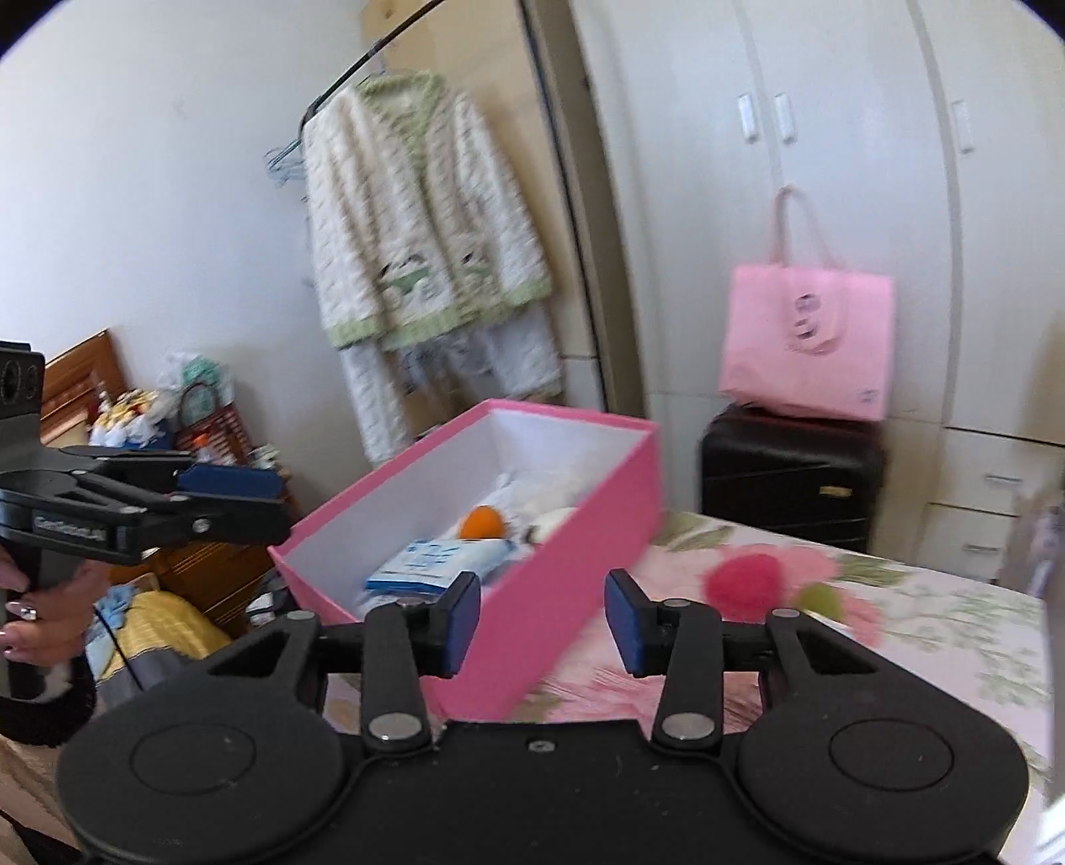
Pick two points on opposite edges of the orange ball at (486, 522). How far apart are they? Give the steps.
Physical size: about 4.7 cm
Opposite edges: (460, 522), (508, 522)
Size in the image = 508 - 460 = 48 px
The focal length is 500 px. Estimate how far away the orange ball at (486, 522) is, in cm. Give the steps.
Distance = focal length * physical size / size in the image = 500 * 4.7 / 48 = 49.0 cm
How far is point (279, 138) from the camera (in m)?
1.145
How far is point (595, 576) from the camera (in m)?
0.376
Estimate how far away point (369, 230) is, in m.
0.912
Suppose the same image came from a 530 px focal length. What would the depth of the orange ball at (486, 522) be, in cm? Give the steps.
Distance = focal length * physical size / size in the image = 530 * 4.7 / 48 = 51.9 cm
